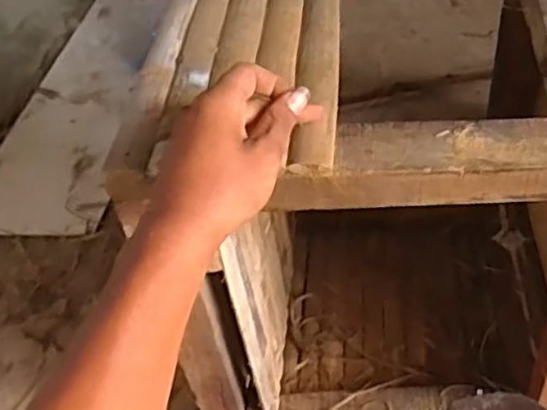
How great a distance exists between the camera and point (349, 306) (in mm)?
938

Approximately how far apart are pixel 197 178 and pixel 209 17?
26.1 centimetres

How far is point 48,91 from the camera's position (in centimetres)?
137.9

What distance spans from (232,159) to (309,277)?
23.33 inches

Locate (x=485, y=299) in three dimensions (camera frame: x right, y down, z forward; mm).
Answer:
(298, 135, 885)

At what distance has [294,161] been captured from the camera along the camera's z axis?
0.473 metres

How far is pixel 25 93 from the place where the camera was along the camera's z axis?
138.5 centimetres

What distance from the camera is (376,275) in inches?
38.14

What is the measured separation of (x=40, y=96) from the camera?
1.369 m

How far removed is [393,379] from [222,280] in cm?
36.6

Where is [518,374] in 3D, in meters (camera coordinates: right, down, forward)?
(0.311, 0.219, 0.787)

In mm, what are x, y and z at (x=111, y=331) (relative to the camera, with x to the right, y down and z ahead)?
(-72, 60, 344)

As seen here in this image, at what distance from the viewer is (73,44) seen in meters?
1.484

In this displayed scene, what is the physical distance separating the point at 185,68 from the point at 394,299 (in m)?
0.508

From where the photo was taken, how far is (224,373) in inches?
26.62

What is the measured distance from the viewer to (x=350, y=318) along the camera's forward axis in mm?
923
